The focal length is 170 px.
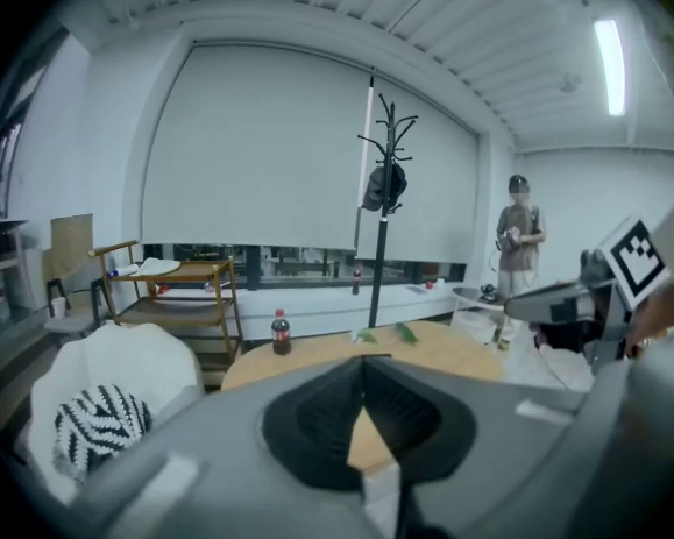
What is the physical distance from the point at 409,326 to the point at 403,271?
4.132 ft

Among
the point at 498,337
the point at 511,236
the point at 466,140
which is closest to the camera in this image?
the point at 511,236

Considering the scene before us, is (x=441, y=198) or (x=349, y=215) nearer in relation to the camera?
(x=349, y=215)

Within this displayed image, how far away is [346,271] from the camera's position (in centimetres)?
172.1

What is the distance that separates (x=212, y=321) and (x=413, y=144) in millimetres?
2042

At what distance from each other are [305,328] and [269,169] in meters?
1.178

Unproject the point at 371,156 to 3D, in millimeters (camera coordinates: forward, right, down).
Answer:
(1311, 278, -958)

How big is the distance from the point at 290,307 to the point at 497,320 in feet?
6.208

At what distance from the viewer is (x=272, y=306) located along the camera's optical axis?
1156 millimetres

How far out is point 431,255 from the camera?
1729 millimetres

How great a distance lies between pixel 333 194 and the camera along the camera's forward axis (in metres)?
1.301

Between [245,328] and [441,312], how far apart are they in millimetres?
1877

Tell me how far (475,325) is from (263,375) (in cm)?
165.0

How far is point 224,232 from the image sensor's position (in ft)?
3.718

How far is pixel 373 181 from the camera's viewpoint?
95.5 centimetres

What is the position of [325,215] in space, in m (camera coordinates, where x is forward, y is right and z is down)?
(1.321, -0.093, -0.412)

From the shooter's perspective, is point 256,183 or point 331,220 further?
point 331,220

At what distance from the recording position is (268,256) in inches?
57.93

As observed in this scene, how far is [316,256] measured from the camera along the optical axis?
5.247ft

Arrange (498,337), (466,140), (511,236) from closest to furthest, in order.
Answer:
(511,236)
(498,337)
(466,140)

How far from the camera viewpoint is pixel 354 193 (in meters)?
1.348

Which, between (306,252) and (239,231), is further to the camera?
(306,252)

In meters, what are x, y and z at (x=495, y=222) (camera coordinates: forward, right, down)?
(1.715, 2.039, -0.612)
